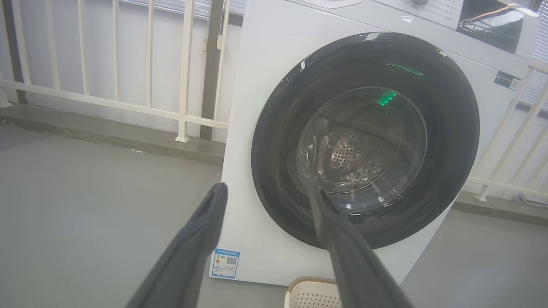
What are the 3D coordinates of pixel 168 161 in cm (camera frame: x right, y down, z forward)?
(-56.2, 5.5, 115.0)

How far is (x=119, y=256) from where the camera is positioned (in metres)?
0.61

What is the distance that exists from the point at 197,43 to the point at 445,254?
160.8 centimetres

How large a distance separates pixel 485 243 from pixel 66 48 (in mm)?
2506

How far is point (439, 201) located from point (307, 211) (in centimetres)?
29.8

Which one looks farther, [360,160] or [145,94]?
[145,94]

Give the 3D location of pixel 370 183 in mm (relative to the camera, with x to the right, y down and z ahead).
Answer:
(248, 81, 528)

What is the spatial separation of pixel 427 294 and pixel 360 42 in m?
0.86

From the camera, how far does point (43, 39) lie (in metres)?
1.10

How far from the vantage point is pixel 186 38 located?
1.06 meters

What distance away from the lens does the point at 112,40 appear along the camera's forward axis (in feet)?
3.57

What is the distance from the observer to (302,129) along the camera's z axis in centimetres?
43.3

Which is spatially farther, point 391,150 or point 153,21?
point 153,21

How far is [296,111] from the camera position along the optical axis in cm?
40.3

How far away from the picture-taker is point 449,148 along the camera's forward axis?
43.2 cm

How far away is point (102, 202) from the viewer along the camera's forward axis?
79.4 centimetres

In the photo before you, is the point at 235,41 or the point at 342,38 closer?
the point at 342,38
